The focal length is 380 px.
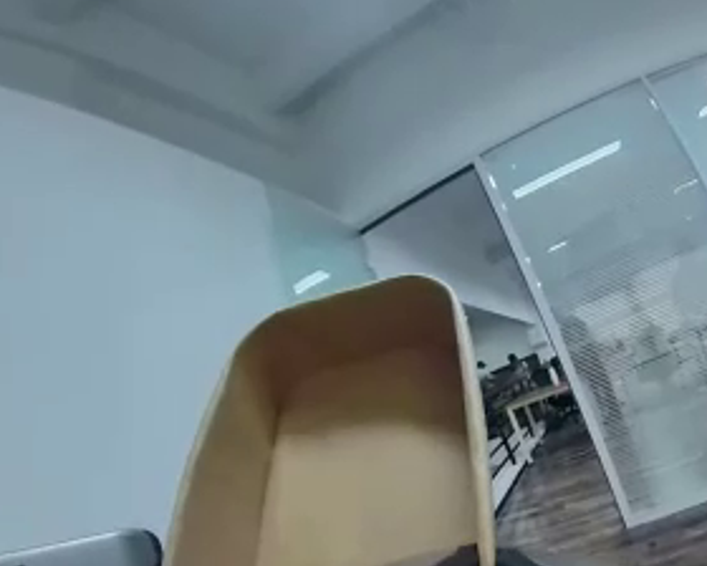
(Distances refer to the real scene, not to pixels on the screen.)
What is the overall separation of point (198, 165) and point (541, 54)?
2.29 m

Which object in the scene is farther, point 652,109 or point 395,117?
point 395,117

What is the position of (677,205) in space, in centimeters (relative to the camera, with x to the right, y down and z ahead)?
(182.9, -54.8, 174.3)

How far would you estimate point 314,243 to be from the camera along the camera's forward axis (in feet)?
8.24

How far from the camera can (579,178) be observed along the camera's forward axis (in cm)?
211.1

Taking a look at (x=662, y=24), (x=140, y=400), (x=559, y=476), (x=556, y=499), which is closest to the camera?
(x=140, y=400)

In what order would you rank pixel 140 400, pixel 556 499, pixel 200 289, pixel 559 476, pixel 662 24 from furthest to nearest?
pixel 559 476, pixel 556 499, pixel 662 24, pixel 200 289, pixel 140 400

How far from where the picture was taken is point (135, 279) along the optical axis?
151.7 centimetres

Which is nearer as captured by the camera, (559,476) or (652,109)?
(652,109)

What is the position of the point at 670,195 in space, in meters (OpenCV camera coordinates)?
(1.796, -0.610, 1.777)

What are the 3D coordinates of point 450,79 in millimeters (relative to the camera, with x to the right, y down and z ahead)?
(636, -1540, 2749)

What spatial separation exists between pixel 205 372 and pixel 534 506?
9.432 ft

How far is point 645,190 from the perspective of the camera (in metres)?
1.87

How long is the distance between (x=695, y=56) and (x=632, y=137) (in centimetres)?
80.1

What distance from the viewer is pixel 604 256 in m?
1.95

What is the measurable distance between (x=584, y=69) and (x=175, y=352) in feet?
9.33

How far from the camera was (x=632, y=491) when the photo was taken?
1613 mm

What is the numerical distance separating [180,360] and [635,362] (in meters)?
2.26

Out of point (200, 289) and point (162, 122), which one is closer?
point (200, 289)

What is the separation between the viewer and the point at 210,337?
5.398 feet

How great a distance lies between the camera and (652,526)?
1449 mm

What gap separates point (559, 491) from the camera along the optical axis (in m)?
2.75

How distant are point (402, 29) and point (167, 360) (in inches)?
119.29
